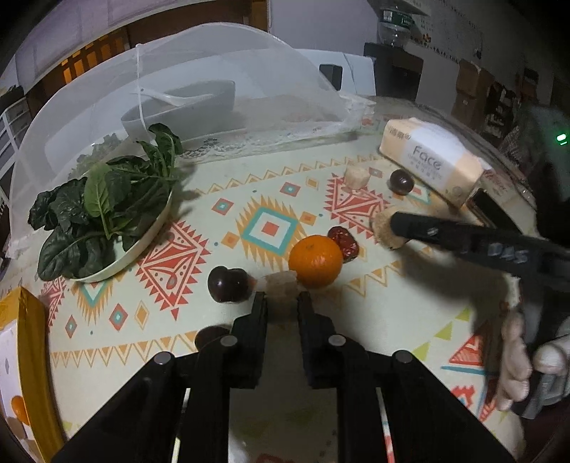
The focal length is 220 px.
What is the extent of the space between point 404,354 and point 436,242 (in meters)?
0.083

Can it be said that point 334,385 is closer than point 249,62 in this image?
Yes

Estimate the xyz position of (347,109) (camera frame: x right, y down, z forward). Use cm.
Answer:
(9.0, -18.4, 25.6)

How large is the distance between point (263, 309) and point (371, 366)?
0.188 ft

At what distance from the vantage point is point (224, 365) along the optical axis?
0.216 feet

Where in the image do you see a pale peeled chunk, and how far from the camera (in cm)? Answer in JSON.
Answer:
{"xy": [280, 285], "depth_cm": 12.8}

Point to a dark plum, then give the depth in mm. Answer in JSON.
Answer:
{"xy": [228, 285], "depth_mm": 133}

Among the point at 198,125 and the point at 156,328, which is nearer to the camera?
the point at 156,328

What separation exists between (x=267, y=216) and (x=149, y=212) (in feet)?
0.343

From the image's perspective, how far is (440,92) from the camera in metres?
1.347

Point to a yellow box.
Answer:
(21, 356)

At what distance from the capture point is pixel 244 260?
0.170 metres

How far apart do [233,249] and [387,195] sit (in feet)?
0.562

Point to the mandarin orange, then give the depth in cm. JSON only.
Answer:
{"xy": [315, 261], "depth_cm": 13.5}

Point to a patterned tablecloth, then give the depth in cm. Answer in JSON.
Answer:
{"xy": [271, 228], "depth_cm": 18.9}

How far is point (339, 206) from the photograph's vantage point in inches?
8.12

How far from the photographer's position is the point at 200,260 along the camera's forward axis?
170 millimetres

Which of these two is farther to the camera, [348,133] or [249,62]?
[348,133]

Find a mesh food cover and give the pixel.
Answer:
(221, 89)

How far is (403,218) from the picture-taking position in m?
0.139

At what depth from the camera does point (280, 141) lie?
26.5 centimetres

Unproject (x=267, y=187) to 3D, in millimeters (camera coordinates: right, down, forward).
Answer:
(-16, -56, 224)

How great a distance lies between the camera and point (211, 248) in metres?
0.177
